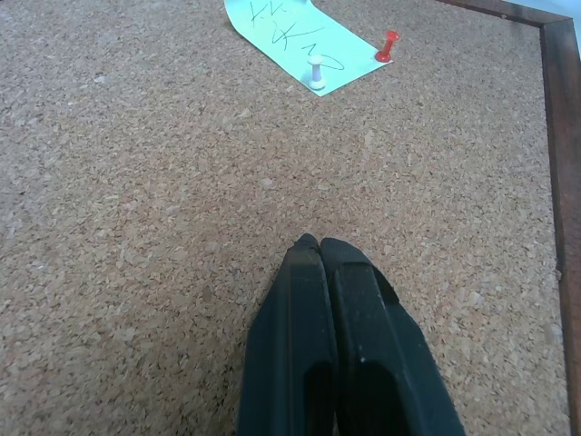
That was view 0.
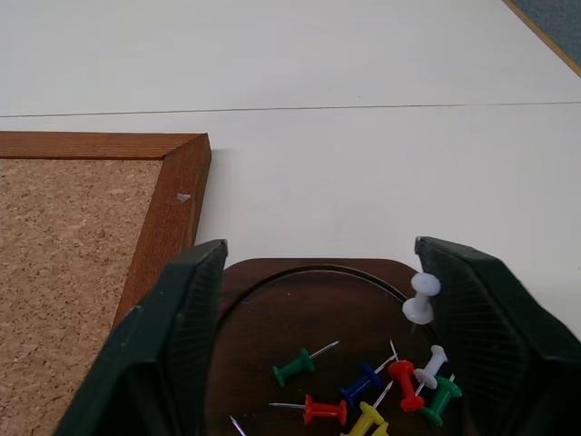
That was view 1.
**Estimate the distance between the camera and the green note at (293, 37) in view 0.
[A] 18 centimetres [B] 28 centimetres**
A

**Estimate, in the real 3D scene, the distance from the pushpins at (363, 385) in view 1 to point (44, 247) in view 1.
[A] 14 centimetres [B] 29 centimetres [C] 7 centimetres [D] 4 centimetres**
A

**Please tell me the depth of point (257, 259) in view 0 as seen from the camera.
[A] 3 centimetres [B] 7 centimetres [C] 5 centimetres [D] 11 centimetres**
D

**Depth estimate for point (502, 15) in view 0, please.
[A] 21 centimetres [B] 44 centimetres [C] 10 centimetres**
A

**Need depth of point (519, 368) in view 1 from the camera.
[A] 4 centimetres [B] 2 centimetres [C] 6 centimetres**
C

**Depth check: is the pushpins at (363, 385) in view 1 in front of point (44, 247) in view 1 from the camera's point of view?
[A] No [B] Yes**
B

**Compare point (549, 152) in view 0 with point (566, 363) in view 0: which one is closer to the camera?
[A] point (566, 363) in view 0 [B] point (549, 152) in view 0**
A

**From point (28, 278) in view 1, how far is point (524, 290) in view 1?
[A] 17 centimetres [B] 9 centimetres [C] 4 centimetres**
A

